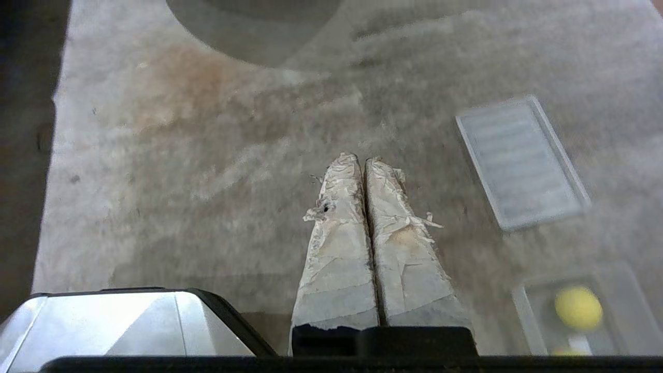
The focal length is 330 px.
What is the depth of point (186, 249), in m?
0.703
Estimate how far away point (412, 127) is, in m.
0.742
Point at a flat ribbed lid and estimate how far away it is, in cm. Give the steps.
Position in the image: (520, 160)
Endpoints: (498, 103), (547, 220)
Size in pixels = √((547 − 498)² + (220 − 103)²) = 127 px
Real size ≈ 27.1 cm
Distance from the camera = focal length × real size / size in pixels = 330 × 27.1 / 127 = 70.4 cm
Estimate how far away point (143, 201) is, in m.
0.751
